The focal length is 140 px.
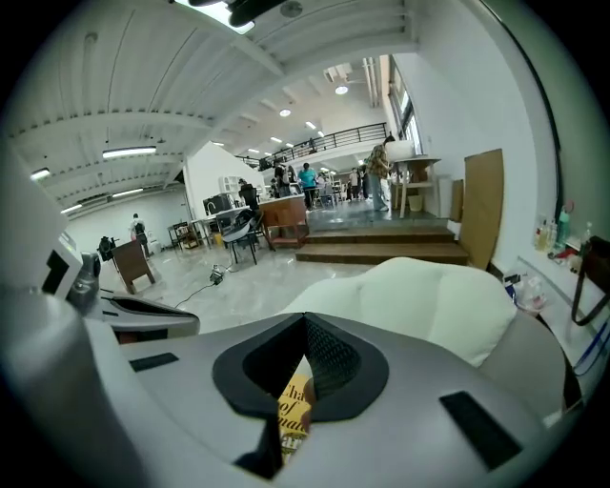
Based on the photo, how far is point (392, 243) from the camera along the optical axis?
4.869 feet

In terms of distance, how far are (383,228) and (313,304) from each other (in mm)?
1660

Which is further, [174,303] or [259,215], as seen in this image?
[259,215]

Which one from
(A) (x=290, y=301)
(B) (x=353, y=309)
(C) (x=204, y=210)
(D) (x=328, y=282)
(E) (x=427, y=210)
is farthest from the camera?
(C) (x=204, y=210)

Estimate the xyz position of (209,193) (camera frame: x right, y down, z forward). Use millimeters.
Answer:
(-2886, -1467, 3812)

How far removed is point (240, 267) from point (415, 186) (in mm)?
2454

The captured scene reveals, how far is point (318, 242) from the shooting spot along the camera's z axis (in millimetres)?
1882

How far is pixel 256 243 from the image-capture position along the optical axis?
261.9 cm

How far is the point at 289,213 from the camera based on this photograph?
1923 millimetres

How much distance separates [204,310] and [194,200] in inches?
144.19

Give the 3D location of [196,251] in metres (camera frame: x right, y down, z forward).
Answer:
(-2.740, 0.237, 3.188)

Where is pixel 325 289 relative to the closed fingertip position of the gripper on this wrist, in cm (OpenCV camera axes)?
(7.6, 9.7, 33.3)

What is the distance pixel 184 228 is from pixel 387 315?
17.600 ft

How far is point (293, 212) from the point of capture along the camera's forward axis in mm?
1906

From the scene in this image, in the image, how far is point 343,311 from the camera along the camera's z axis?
0.388 m

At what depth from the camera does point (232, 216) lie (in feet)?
8.244

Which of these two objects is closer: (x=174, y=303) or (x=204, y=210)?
(x=174, y=303)

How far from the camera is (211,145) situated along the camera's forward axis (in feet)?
12.002

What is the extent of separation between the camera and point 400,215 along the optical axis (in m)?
1.674

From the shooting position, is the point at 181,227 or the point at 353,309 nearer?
the point at 353,309

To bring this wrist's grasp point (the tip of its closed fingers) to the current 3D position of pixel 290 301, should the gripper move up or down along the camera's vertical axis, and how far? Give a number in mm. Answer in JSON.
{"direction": "down", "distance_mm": 399}

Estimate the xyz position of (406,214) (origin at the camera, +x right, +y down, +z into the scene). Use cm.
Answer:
(150.6, -39.6, 182.6)

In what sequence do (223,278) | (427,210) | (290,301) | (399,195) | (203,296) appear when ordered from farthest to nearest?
(399,195) > (427,210) > (223,278) > (203,296) > (290,301)

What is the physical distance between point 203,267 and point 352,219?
2483 millimetres

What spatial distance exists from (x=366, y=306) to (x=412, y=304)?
0.128m

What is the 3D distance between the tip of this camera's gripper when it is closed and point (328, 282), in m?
0.377

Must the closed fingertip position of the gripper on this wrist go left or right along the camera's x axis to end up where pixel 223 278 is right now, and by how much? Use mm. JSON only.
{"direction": "left", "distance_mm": 951}
